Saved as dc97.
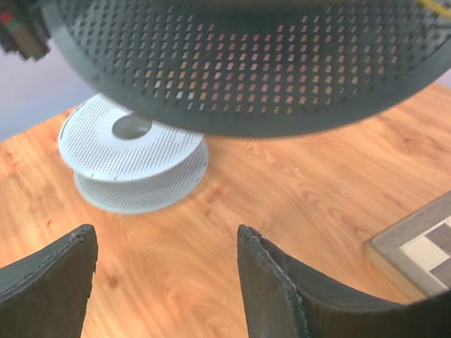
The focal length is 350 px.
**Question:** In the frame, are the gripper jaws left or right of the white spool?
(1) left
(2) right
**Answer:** 2

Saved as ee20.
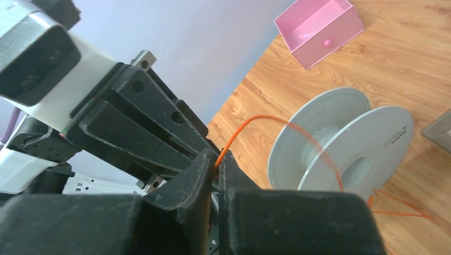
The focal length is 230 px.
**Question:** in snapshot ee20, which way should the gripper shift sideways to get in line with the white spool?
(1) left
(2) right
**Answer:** 2

